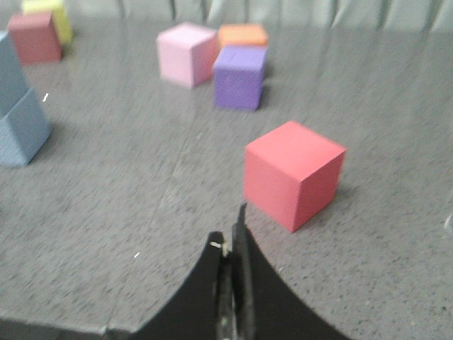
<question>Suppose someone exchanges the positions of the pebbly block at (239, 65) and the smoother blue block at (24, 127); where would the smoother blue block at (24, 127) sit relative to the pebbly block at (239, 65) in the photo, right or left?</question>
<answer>right</answer>
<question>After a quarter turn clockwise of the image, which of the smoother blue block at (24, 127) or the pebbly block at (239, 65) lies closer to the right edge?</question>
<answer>the pebbly block</answer>
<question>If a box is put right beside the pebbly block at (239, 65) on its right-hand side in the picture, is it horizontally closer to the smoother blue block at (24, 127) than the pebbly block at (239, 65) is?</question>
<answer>no</answer>
